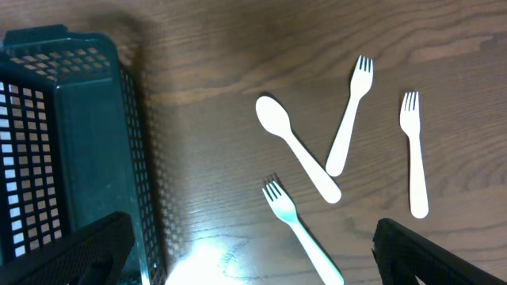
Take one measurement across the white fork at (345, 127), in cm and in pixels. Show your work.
Real size ≈ 15.7 cm
Edges: (330, 174), (369, 59)
Apparent size = √((369 − 330)² + (174 − 59)²) = 121 px
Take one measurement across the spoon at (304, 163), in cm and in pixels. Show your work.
Real size ≈ 15.9 cm
Edges: (259, 97), (332, 203)
Apparent size = √((332 − 259)² + (203 − 97)²) = 129 px
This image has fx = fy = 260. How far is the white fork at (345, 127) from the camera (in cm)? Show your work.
Distance = focal length × real size / apparent size = 260 × 15.7 / 121 = 33.7 cm
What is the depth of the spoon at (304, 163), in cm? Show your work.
Distance = focal length × real size / apparent size = 260 × 15.9 / 129 = 32.0 cm
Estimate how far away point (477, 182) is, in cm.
33.3
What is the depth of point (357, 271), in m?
0.322
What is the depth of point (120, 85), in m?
0.235
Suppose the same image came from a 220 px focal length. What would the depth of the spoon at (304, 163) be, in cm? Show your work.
Distance = focal length × real size / apparent size = 220 × 15.9 / 129 = 27.1 cm
